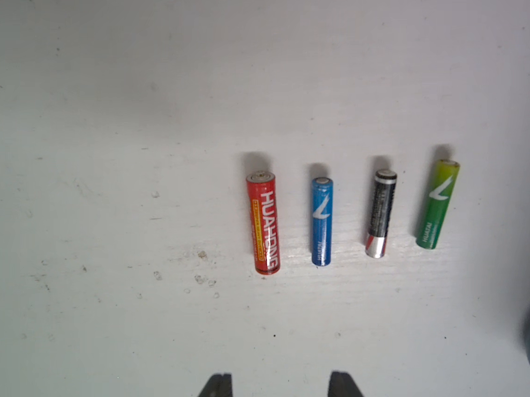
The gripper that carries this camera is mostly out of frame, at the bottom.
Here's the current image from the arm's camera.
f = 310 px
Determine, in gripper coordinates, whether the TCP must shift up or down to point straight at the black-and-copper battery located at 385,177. up
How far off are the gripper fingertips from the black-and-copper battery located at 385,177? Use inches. around 3.7 in
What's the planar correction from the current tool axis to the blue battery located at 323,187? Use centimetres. 1.8 cm right, 3.3 cm up
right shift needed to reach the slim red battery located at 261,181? no
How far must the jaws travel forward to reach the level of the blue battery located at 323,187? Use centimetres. around 7.1 cm
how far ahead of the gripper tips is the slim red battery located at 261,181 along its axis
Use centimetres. around 6.7 cm
